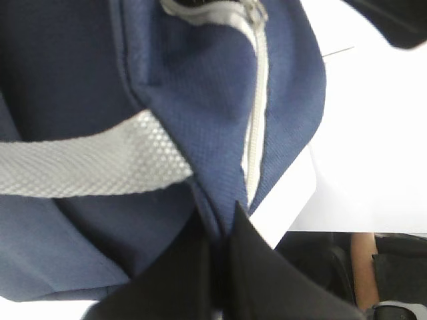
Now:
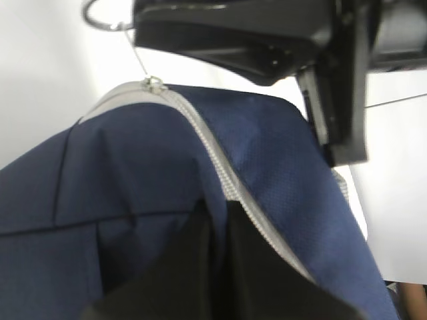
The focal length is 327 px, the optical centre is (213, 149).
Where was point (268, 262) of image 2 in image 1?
on the gripper
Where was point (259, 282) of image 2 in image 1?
on the gripper
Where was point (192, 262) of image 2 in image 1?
on the gripper
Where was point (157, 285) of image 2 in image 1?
on the gripper
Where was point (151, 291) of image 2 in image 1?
on the gripper
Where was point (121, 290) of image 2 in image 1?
on the gripper
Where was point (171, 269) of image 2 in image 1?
on the gripper
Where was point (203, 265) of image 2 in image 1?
on the gripper
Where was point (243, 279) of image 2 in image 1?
on the gripper
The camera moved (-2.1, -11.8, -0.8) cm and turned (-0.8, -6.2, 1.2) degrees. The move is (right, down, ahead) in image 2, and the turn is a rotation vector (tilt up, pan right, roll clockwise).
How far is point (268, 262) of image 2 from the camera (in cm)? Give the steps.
In image 1: it moves with the camera, so can't triangulate
Depth ≈ 7.8 cm
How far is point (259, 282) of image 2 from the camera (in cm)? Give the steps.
In image 1: it moves with the camera, so can't triangulate
Depth ≈ 6.8 cm
